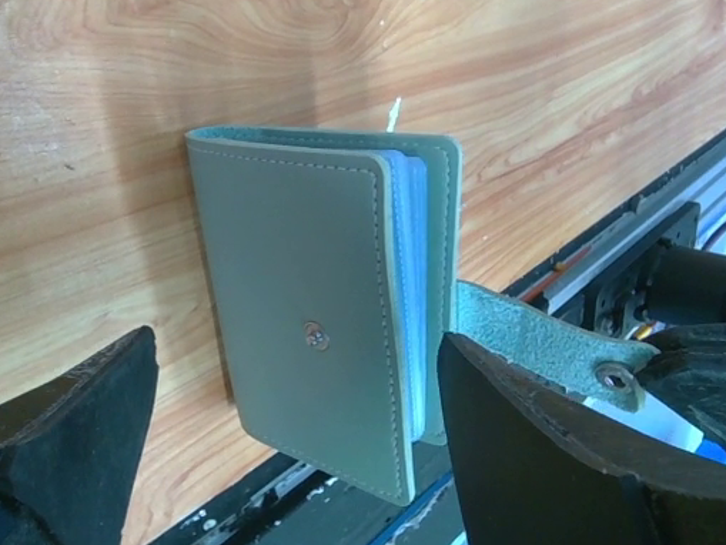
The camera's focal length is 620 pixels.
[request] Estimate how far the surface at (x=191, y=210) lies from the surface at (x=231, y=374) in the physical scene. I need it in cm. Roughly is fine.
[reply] 6 centimeters or so.
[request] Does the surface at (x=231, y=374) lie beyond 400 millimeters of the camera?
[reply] no
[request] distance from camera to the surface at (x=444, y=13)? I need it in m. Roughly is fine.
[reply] Estimated at 0.26 meters.
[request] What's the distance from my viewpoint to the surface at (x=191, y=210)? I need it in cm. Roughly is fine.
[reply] The camera is 19 centimeters from the surface at (x=191, y=210).
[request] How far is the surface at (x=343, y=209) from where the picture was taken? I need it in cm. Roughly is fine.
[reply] It's about 15 centimeters away.
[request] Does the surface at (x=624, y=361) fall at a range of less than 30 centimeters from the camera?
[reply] yes
